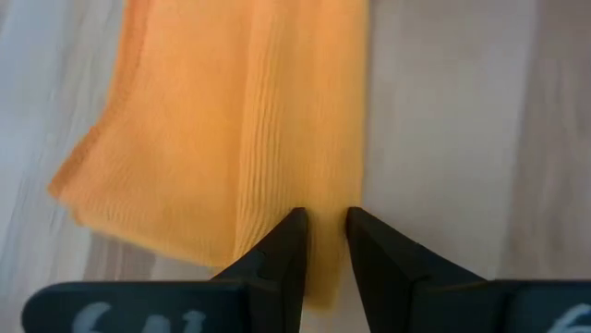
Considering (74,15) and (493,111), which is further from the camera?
(74,15)

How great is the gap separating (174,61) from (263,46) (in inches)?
1.63

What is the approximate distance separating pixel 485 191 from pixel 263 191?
7.7 cm

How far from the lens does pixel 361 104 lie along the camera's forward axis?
11.2cm

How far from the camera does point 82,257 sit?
13.4 centimetres

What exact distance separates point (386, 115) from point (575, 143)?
59 mm

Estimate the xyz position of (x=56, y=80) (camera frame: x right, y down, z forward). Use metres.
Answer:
(-0.119, -0.044, 0.146)

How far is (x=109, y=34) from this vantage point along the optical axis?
0.463ft

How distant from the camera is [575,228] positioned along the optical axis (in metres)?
0.092

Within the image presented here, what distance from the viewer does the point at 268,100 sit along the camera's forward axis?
11.8 cm

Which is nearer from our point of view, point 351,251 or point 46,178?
point 351,251

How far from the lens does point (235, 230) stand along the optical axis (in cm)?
11.6

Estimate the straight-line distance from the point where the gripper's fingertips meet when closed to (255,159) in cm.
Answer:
3.6

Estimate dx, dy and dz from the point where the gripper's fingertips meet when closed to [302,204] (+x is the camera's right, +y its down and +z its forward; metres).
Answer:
(-0.008, -0.006, 0.004)

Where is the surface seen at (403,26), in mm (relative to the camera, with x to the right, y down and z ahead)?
(39, -53, 109)

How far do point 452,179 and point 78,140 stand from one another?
0.160 m

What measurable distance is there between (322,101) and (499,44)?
2.49 inches

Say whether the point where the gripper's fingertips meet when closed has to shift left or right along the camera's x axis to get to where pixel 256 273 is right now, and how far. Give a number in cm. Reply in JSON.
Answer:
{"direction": "left", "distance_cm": 1.9}

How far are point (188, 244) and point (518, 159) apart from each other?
12.3 cm

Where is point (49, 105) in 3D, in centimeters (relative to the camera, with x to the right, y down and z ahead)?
(-12.3, -3.1, 14.6)

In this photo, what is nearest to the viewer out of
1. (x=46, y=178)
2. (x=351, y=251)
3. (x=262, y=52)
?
(x=351, y=251)

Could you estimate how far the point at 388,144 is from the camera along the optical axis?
0.107 m

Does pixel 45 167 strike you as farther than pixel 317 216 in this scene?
Yes

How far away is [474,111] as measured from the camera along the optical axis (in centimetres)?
10.1

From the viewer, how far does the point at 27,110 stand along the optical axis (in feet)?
0.488

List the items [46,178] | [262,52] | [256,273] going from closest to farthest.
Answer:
1. [256,273]
2. [262,52]
3. [46,178]

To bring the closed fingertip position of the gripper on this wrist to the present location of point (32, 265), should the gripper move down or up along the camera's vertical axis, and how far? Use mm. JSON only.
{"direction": "down", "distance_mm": 26}
